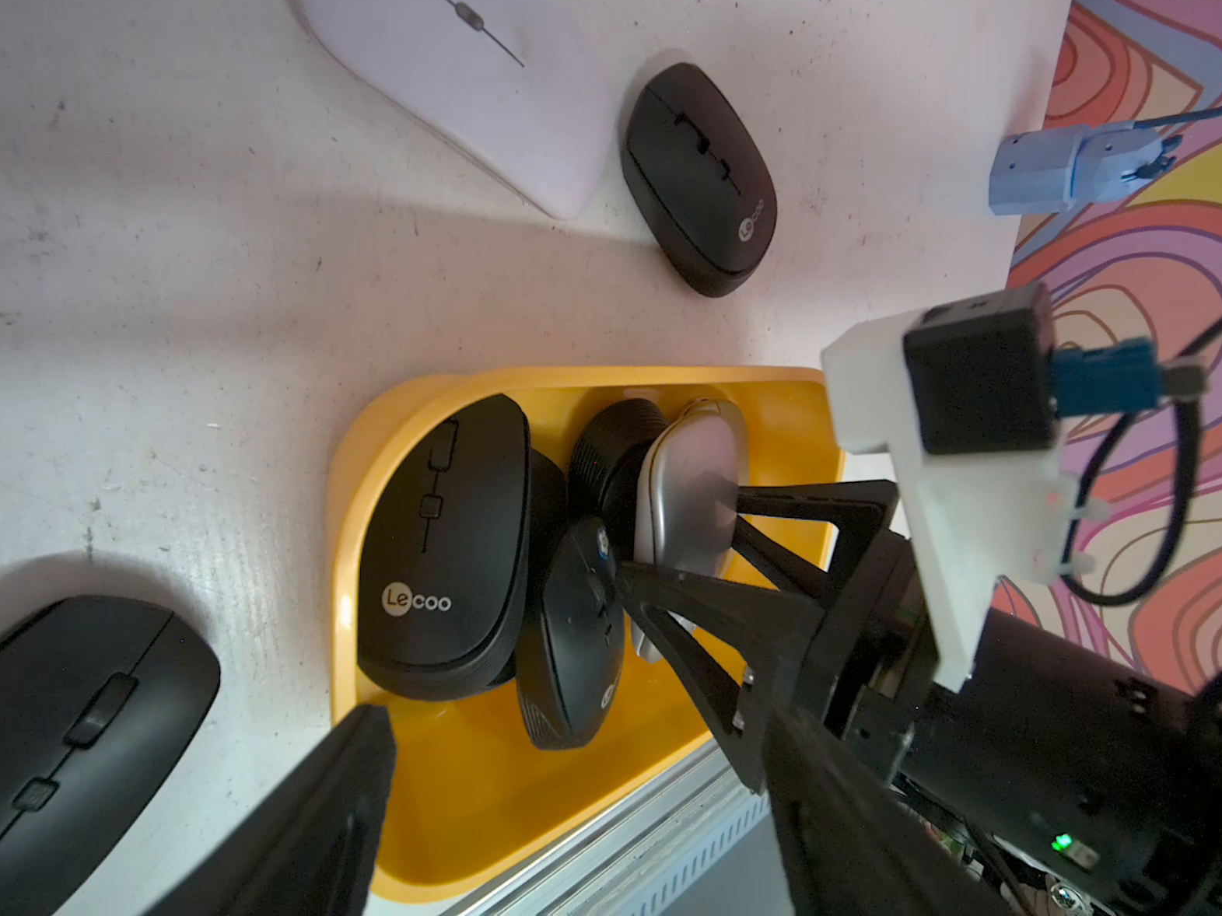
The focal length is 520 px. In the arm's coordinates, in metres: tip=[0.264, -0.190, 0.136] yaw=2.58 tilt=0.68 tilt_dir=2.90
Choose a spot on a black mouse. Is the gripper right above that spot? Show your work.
Black mouse: at (20, 758)
Spot straight below the gripper: (417, 568)
Gap right in the picture ≈ -0.093 m
Gap up in the picture ≈ -0.029 m
Picture right, in the arm's axes = (cos(yaw), sin(yaw)) = (cos(2.58), sin(2.58)) = (-0.846, 0.533)
Picture up, in the arm's axes = (-sin(yaw), cos(yaw)) = (-0.533, -0.846)
Move = gap right * picture right + gap up * picture up = -0.093 * (-0.846, 0.533) + (-0.029) * (-0.533, -0.846) = (0.094, -0.025) m
Target = tip + move = (0.264, -0.190) + (0.094, -0.025) = (0.358, -0.215) m
Distance to move = sqrt(0.094^2 + (-0.025)^2) = 0.097 m
Lined up (within 0.02 m)? 0.097 >= 0.02, so no
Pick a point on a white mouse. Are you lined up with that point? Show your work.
White mouse: at (471, 88)
Spot straight below the gripper: (417, 568)
Gap right in the picture ≈ 0.043 m
Gap up in the picture ≈ 0.133 m
Picture right, in the arm's axes = (cos(yaw), sin(yaw)) = (cos(2.58), sin(2.58)) = (-0.846, 0.533)
Picture up, in the arm's axes = (-sin(yaw), cos(yaw)) = (-0.533, -0.846)
Move = gap right * picture right + gap up * picture up = 0.043 * (-0.846, 0.533) + 0.133 * (-0.533, -0.846) = (-0.107, -0.090) m
Target = tip + move = (0.264, -0.190) + (-0.107, -0.090) = (0.157, -0.280) m
Distance to move = sqrt((-0.107)^2 + (-0.090)^2) = 0.140 m
Lined up (within 0.02 m)? 0.140 >= 0.02, so no
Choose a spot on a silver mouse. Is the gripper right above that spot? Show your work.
Silver mouse: at (693, 484)
Spot straight below the gripper: (417, 568)
Gap right in the picture ≈ 0.118 m
Gap up in the picture ≈ -0.001 m
Picture right, in the arm's axes = (cos(yaw), sin(yaw)) = (cos(2.58), sin(2.58)) = (-0.846, 0.533)
Picture up, in the arm's axes = (-sin(yaw), cos(yaw)) = (-0.533, -0.846)
Move = gap right * picture right + gap up * picture up = 0.118 * (-0.846, 0.533) + (-0.001) * (-0.533, -0.846) = (-0.099, 0.064) m
Target = tip + move = (0.264, -0.190) + (-0.099, 0.064) = (0.165, -0.126) m
Distance to move = sqrt((-0.099)^2 + 0.064^2) = 0.118 m
Lined up (within 0.02 m)? 0.118 >= 0.02, so no
